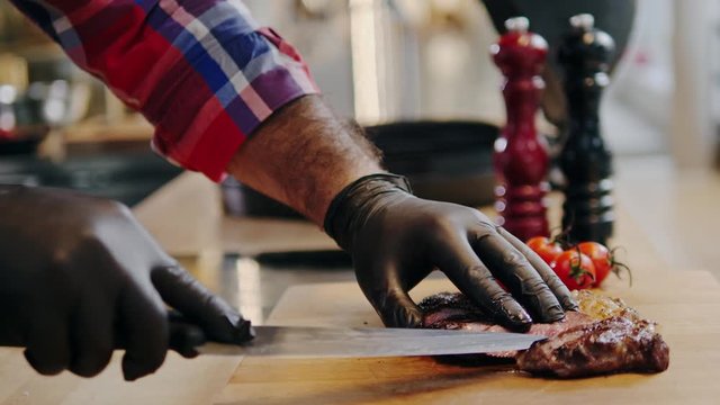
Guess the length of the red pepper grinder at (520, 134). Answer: Roughly 20.1 cm.
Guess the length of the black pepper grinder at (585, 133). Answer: Roughly 20.0 cm.
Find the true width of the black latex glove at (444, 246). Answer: Probably around 8.8 cm.
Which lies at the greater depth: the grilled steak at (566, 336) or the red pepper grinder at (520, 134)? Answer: The red pepper grinder, I'd say.
